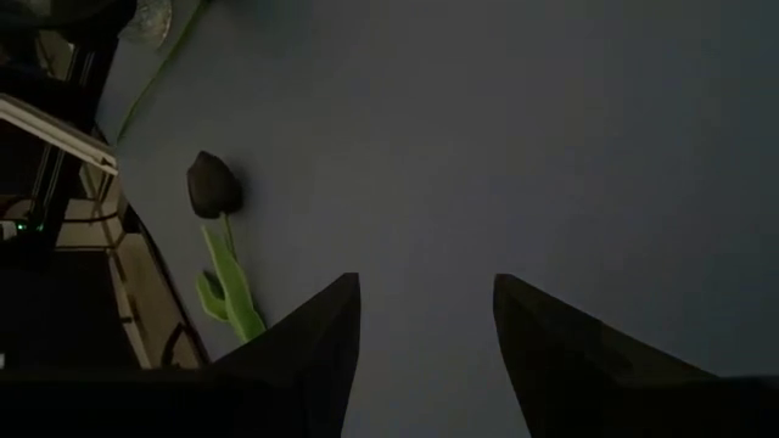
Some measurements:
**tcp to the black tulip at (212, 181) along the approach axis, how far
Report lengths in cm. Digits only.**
16.5

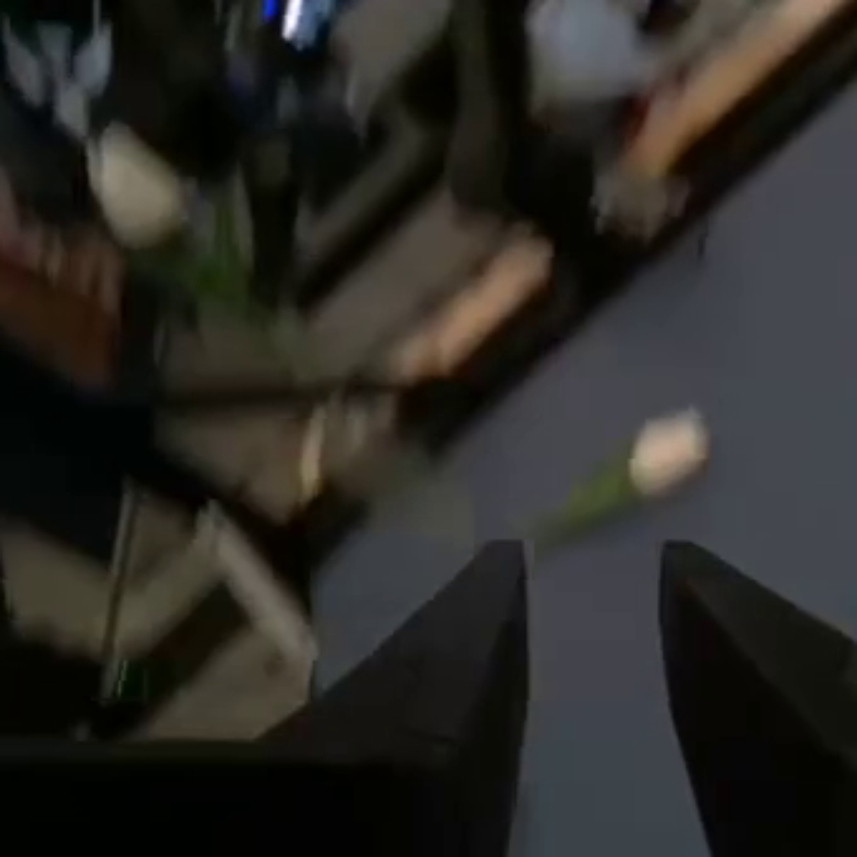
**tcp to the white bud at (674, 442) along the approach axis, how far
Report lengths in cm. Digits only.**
36.1

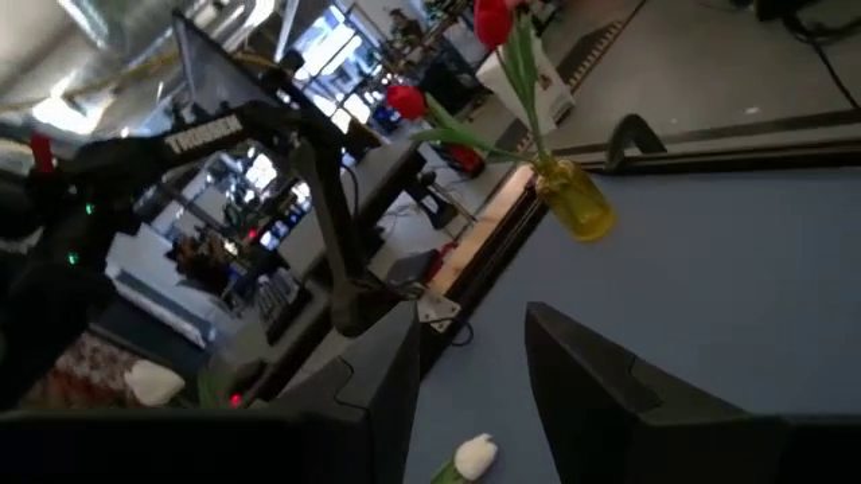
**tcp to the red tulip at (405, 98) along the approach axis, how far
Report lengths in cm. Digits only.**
42.1

